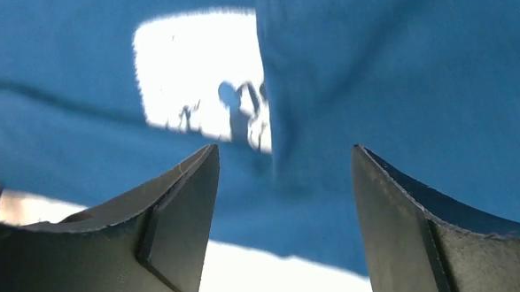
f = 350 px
State the lateral offset of the navy cloth near 408,8 with respect to the gripper tips. Reply in plain English.
=> 2.8 inches to the right to line up with the navy cloth near 408,8.
